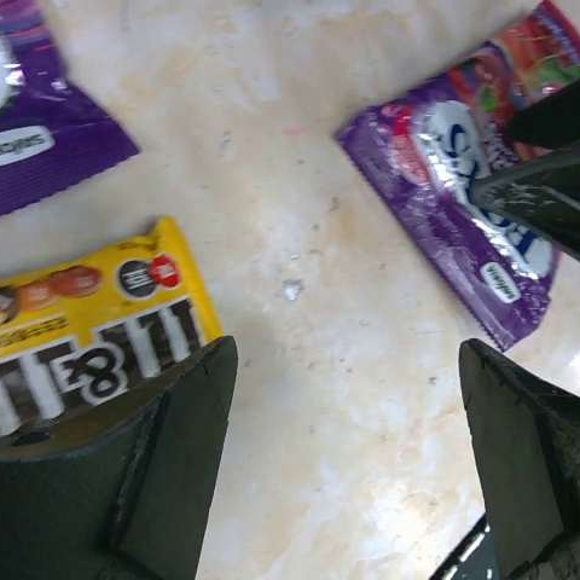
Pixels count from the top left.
Input: Which way should a virtual pan shift the view, left or right, so that the purple packet at pixel (32, 135) drifts toward the centre?
Output: left
Input: Which side of centre would the yellow packet at pixel (53, 341) appear on in a copy of this photo wrongly mirrored left-to-right twice, left or right?
Output: left
